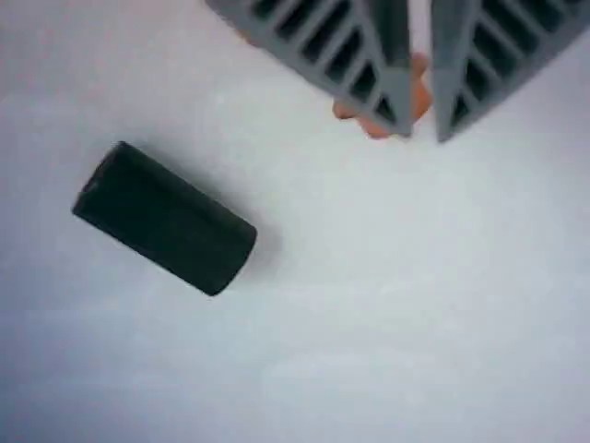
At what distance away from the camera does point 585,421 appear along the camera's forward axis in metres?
0.144
